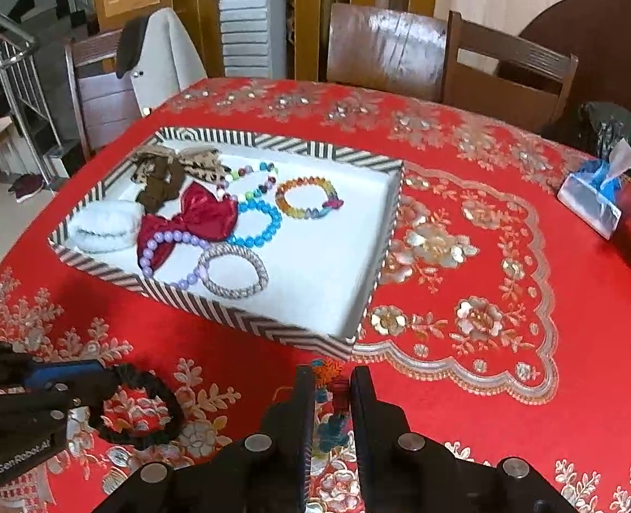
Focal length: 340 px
> Compare the depth of pixel 238,498 and pixel 296,348; which is closer to the camera?
pixel 238,498
> How far into the scene is pixel 559,281, counting from the camera (m)? Roughly is fine.
0.30
> Depth estimate for pixel 545,337, please. Give it in m. Roughly is fine.
0.25
